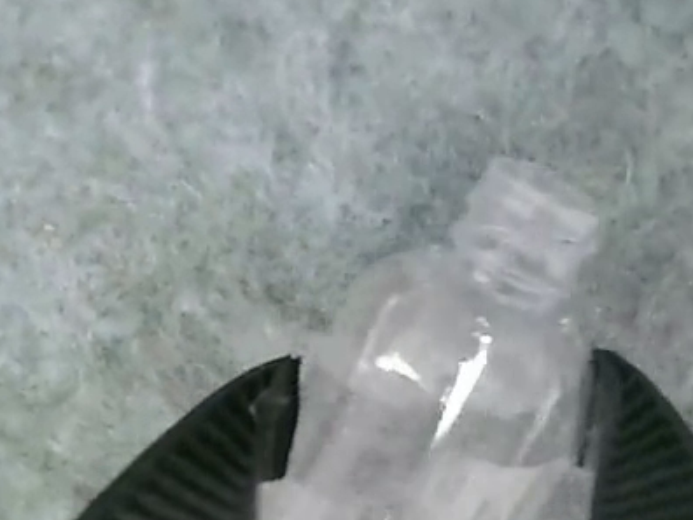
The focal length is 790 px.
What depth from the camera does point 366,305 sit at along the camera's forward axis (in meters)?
0.14

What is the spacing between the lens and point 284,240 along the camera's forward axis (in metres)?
0.14

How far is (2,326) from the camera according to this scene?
0.15 metres

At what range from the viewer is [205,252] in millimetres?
137

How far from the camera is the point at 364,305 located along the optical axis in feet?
0.45

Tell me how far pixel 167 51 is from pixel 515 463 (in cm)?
9.1

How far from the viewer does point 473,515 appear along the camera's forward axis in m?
0.14

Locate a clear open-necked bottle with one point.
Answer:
[454,394]

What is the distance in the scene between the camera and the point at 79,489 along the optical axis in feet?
0.52

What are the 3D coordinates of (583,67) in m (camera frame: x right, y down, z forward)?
(0.037, -0.030, 0.121)

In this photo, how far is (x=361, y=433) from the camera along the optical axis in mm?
139

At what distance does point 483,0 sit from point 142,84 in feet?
0.18

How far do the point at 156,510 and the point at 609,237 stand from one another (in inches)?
3.24

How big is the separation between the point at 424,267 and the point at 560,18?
1.78 inches

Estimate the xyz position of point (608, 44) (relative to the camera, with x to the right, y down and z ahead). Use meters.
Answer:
(0.040, -0.033, 0.119)
